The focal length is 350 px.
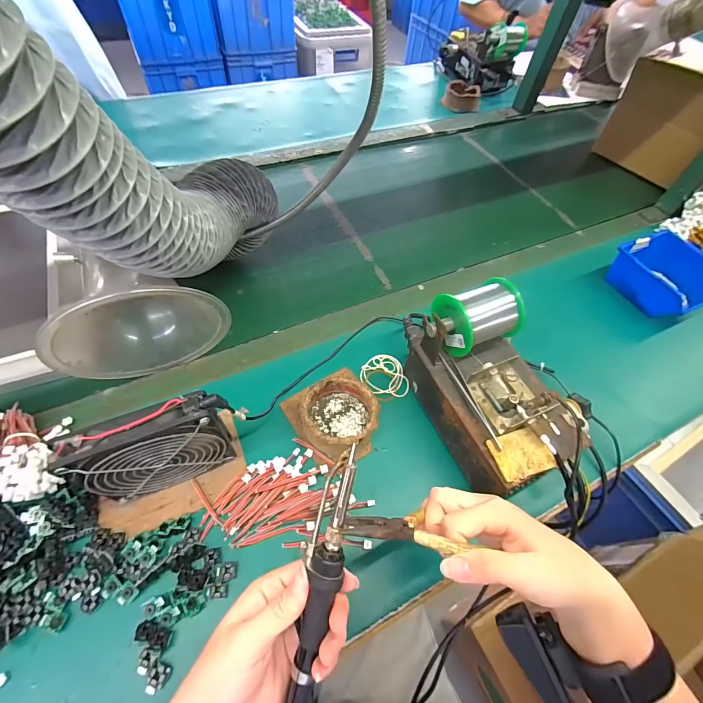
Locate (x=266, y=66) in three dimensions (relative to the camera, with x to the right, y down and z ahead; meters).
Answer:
(-0.502, -1.677, 2.073)

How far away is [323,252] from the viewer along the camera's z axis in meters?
0.59

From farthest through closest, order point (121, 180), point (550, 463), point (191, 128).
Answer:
point (191, 128)
point (550, 463)
point (121, 180)

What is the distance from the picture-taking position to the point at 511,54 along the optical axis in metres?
0.92

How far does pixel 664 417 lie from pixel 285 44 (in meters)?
2.54

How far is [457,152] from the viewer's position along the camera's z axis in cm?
80.9

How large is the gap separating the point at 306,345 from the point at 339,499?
0.948 feet

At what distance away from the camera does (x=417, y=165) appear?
76.5 cm

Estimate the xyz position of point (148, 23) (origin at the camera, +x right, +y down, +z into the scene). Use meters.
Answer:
(-1.006, -1.624, 1.742)

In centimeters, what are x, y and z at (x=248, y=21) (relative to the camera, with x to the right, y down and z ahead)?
(-55.5, -178.3, 190.3)

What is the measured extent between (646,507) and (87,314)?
109.3 cm

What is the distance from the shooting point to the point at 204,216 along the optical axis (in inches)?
13.68

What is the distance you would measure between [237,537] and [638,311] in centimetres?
64.8

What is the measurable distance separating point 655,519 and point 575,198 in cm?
76.4

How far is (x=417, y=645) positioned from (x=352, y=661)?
3.73 inches

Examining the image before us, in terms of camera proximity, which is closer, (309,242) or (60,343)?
(60,343)

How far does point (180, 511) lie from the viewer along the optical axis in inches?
14.07

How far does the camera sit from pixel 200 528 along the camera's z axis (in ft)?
1.15

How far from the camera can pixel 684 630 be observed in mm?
517

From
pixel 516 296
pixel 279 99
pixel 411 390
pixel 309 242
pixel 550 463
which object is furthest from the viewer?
pixel 279 99

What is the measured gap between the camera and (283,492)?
1.213ft

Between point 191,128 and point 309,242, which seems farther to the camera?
point 191,128

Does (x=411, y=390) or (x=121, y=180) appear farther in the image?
(x=411, y=390)
